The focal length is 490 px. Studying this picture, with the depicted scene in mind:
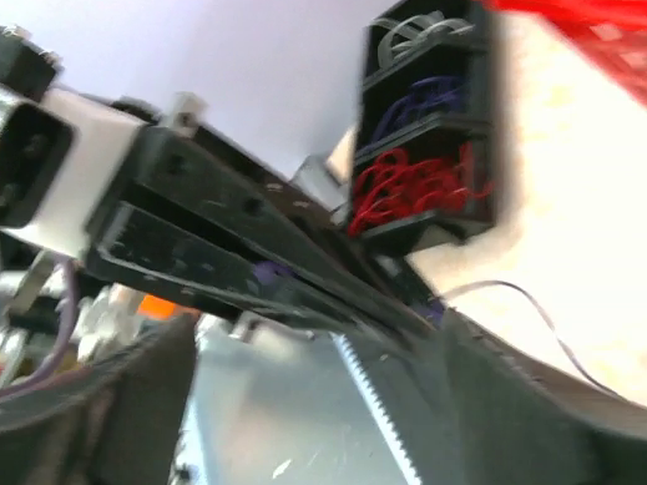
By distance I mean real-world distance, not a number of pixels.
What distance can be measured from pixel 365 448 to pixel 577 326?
0.267m

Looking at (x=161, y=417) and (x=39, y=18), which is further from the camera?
(x=39, y=18)

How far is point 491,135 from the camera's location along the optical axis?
52.4cm

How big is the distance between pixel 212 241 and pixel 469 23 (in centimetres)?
53.6

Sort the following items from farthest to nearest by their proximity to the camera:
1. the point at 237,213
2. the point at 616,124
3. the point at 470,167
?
1. the point at 470,167
2. the point at 616,124
3. the point at 237,213

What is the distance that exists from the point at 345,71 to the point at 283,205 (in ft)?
2.210

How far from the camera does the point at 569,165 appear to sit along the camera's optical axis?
470mm

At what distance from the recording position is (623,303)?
38.8 centimetres

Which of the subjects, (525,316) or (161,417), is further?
(525,316)

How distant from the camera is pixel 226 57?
2.473 feet

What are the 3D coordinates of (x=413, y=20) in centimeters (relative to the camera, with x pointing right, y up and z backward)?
(12.4, 30.6, -67.6)

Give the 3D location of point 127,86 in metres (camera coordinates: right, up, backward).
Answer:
(-0.290, 0.231, -0.731)

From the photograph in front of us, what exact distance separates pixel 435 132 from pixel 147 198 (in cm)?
41.7

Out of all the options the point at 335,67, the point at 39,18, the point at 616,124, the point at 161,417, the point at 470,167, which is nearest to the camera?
the point at 161,417

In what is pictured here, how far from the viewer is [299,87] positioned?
0.815 meters

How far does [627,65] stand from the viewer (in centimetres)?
31.0

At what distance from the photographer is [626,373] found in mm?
369

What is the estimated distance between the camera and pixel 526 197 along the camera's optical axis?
496 mm

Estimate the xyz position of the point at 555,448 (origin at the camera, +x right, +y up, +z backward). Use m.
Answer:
(0.032, -0.029, -0.066)

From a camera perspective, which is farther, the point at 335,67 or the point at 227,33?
the point at 335,67

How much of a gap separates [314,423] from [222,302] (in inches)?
18.16

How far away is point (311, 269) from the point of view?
181 mm

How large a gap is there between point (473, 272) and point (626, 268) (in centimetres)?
15.2
